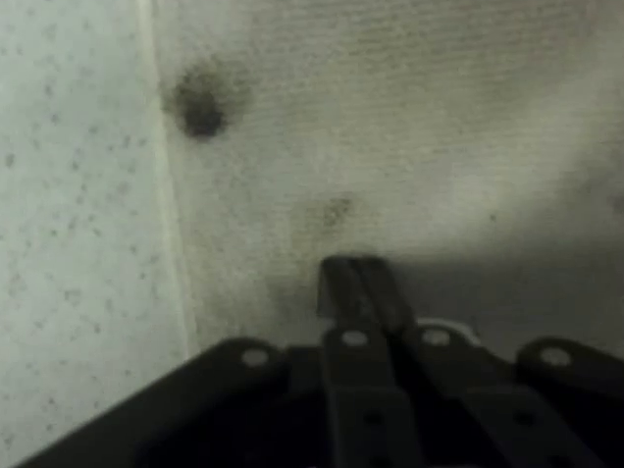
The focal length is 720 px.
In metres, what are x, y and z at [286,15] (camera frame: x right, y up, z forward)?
(-0.005, 0.044, 0.145)

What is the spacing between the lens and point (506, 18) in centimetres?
14.6

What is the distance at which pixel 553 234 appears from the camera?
0.173m

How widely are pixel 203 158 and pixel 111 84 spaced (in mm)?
26

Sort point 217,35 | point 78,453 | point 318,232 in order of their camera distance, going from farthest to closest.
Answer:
1. point 318,232
2. point 217,35
3. point 78,453

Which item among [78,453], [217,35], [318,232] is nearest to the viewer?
[78,453]

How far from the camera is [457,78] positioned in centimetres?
15.3

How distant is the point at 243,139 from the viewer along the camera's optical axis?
6.27 inches

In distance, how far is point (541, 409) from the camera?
0.345ft

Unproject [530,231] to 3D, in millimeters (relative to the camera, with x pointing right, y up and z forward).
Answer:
(49, 1, 173)

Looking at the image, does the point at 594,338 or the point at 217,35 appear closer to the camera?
the point at 217,35

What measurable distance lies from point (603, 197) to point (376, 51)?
6.1 centimetres

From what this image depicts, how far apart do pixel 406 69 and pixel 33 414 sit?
142mm

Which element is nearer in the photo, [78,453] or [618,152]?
[78,453]

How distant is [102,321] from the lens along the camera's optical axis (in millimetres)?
186

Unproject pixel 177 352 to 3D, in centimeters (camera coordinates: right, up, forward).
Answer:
(-3.6, -3.2, 19.2)

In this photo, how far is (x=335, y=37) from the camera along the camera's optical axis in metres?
0.148

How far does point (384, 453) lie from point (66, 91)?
0.104 metres

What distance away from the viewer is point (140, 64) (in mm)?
150

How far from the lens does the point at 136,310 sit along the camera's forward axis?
184 mm

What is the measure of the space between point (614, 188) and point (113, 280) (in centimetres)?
11.8

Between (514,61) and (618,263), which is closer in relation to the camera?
(514,61)

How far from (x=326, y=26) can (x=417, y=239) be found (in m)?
0.056
